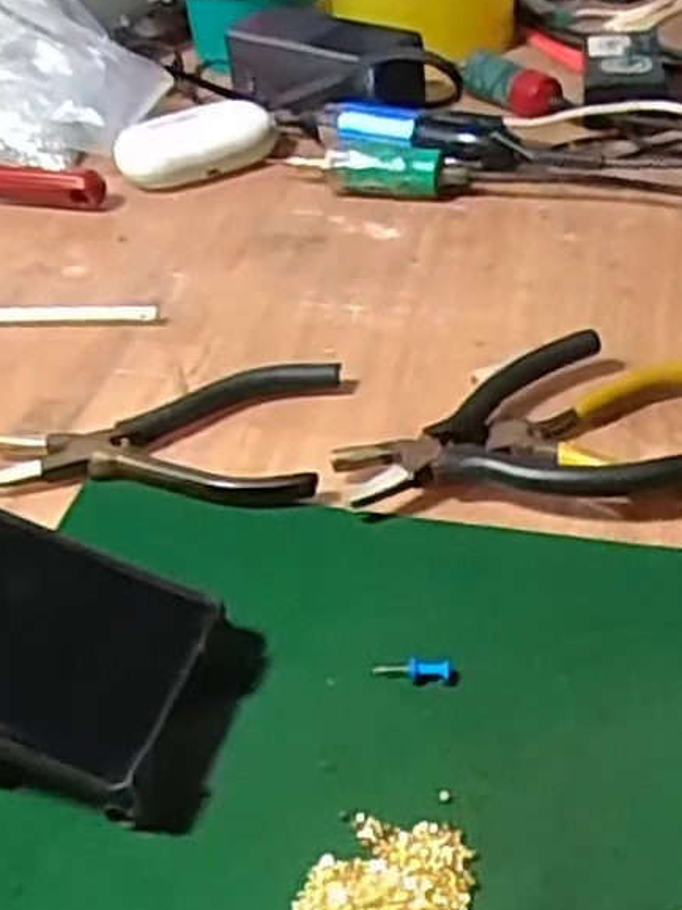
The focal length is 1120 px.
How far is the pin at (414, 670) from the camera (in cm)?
36.0
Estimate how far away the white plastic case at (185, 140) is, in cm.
65.5
